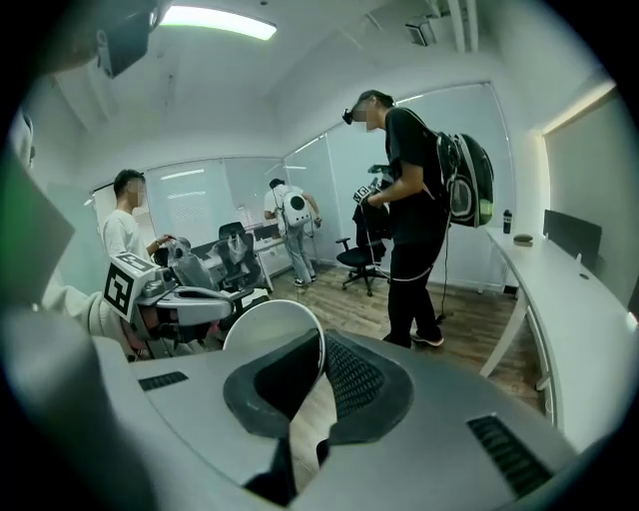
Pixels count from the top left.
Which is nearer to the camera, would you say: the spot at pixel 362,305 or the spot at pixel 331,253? The spot at pixel 362,305
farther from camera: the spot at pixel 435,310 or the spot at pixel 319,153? The spot at pixel 319,153
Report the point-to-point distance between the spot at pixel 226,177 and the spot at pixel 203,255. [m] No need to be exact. Roughly 1.3m
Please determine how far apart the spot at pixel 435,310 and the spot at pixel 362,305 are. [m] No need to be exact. Roughly 0.8m
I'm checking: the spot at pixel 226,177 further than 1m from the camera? Yes
